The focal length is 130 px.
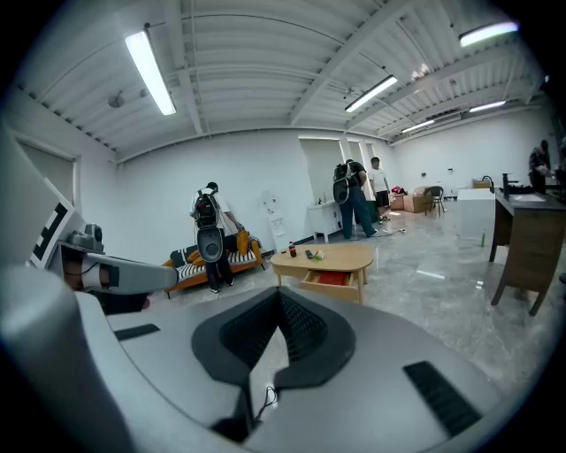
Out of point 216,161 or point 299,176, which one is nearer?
point 216,161

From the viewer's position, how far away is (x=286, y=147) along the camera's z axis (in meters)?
2.836

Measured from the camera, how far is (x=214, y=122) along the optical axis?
2143 millimetres

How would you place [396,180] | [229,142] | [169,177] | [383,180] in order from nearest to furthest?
[169,177], [229,142], [383,180], [396,180]

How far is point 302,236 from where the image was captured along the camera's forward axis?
3.016 metres

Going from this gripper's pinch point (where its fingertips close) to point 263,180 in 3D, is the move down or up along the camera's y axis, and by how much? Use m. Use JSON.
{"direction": "up", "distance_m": 0.944}

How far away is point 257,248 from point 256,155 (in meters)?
1.915

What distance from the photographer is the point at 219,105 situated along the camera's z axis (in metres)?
1.729

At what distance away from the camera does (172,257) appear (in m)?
2.005

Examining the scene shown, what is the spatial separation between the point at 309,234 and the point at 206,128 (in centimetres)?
317.1

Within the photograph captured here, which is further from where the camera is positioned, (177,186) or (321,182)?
(321,182)

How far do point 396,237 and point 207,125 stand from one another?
402.8cm

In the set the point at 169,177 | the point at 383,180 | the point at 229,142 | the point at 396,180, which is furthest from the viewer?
the point at 396,180

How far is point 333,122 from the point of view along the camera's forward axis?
308.2cm

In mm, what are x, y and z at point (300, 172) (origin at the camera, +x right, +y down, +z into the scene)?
(425, -1157, 2957)

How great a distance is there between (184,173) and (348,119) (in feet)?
14.204

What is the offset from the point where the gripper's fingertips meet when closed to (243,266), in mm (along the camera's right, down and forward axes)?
(-578, 618, 1844)

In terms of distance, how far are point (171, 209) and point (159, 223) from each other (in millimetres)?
359

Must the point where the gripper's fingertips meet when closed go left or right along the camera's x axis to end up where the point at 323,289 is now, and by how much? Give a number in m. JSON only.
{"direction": "right", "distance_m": 0.289}

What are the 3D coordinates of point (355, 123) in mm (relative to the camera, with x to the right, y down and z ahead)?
(2033, -2735, 2881)

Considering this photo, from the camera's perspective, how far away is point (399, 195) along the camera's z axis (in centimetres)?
341.6

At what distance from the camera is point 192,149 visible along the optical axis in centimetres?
215.3

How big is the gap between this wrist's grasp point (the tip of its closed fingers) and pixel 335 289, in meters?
0.847

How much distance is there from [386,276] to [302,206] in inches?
84.67

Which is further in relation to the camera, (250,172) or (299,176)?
(299,176)

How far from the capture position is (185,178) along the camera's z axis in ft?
7.065

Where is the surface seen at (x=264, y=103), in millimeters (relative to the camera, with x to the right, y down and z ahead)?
(-315, -2230, 1977)
